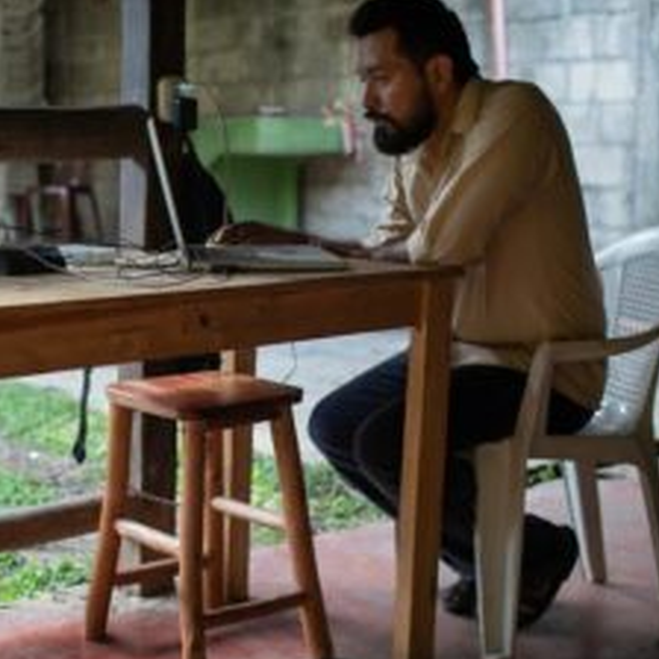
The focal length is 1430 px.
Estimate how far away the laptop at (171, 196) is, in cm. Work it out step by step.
Edges: (149, 115), (313, 243)
Physical size ≈ 37.3 cm
Apparent size = √((313 − 149)² + (243 − 115)²) = 208 px
Distance from the camera = focal length × physical size ÷ apparent size = 1430 × 37.3 ÷ 208 = 256.4 cm
